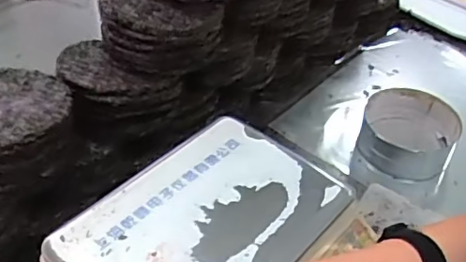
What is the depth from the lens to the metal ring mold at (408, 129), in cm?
116.8
